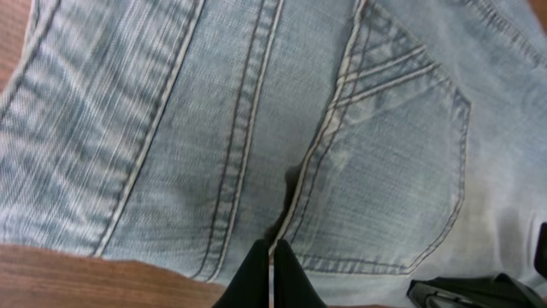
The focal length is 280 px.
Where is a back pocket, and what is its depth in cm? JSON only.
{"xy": [377, 204], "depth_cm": 15.9}
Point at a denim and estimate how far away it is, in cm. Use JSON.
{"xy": [326, 124], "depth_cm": 12.8}
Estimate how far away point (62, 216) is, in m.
0.087
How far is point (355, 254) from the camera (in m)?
0.164
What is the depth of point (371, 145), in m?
0.143
